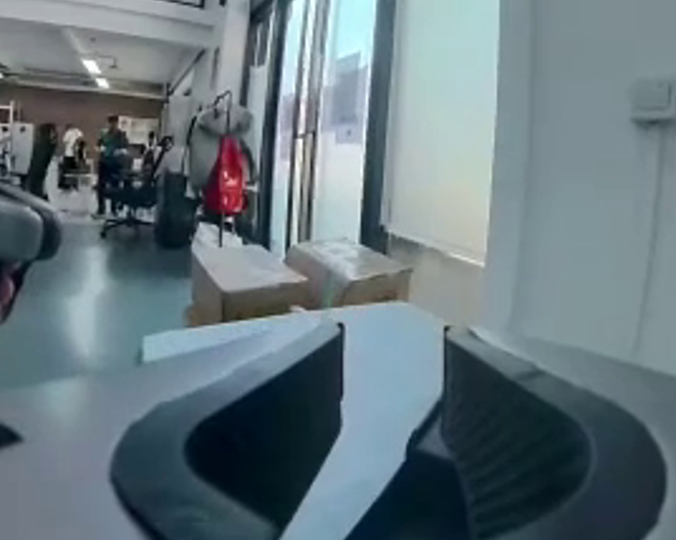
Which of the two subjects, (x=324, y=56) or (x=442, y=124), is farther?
(x=324, y=56)

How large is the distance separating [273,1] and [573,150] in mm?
3409

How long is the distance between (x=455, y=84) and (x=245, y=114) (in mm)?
2208

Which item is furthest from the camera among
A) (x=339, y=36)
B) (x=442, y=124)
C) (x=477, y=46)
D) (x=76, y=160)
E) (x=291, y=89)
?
(x=76, y=160)

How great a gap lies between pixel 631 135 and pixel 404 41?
1.371 m

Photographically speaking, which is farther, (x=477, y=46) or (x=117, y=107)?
(x=117, y=107)

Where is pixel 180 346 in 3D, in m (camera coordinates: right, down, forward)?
(-0.285, 0.147, 0.707)

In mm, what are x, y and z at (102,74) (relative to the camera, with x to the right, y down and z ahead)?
(-4054, -2949, 5339)

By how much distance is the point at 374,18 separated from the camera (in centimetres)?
168.8

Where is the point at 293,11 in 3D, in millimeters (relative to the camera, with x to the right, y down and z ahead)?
(-444, -2157, 2745)

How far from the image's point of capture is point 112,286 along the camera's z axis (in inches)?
119.56

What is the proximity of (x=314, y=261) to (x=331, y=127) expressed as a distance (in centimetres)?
111.2

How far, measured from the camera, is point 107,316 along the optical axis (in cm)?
254.8

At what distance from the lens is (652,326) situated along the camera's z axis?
0.602 m

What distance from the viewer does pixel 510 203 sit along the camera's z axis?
2.685ft

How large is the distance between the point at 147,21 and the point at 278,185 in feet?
11.131

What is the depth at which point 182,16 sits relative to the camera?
13.896 ft

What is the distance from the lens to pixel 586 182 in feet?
2.184

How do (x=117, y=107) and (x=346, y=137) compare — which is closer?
(x=346, y=137)

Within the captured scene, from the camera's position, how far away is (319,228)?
8.098 ft

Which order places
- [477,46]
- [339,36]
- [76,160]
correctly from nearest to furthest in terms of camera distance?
[477,46]
[339,36]
[76,160]

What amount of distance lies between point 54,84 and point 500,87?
712.0cm

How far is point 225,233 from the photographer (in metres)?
3.318
